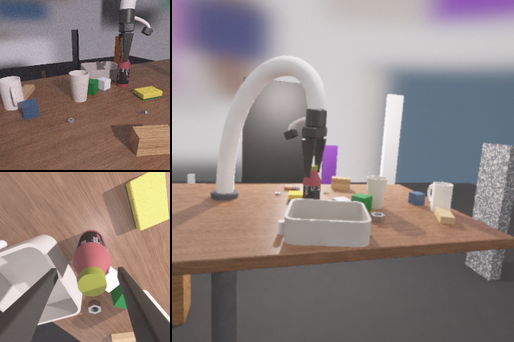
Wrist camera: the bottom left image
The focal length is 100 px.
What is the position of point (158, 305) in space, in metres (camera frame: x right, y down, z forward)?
(0.189, 0.125, 0.234)

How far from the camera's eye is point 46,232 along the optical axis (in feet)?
0.749

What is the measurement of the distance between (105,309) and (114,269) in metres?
0.164

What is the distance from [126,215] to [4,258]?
11.78 inches

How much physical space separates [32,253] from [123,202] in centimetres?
23.1

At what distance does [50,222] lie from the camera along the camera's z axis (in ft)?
0.718

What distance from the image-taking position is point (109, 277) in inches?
8.72

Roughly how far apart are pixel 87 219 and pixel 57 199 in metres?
0.068

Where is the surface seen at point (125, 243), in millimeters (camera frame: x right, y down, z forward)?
(97, -32, 228)

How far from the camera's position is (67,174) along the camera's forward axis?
0.590ft

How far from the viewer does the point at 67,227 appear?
0.221 meters

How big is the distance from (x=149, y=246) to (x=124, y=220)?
0.093m

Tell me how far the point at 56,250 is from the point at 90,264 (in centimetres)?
13.1

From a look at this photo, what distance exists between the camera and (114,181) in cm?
17.8

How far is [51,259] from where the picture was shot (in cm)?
19.1

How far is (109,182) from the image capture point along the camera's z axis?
0.587ft

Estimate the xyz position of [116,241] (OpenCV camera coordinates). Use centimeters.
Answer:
(7.5, -3.7, 22.7)

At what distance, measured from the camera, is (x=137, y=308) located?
0.066 metres
